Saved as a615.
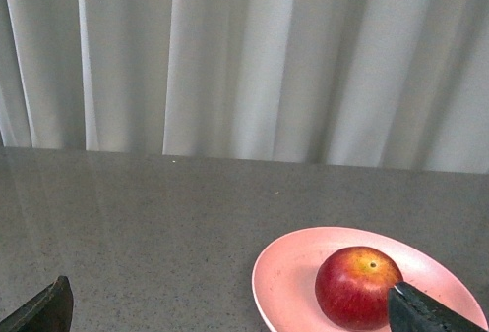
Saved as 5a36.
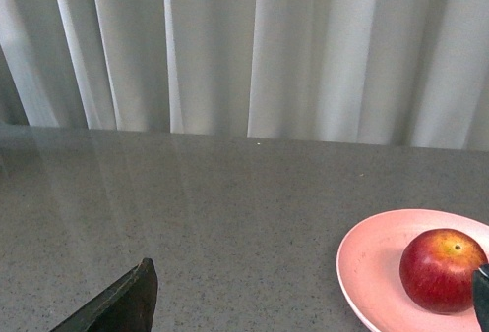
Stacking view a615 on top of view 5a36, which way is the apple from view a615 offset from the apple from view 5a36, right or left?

left

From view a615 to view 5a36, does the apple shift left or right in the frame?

right

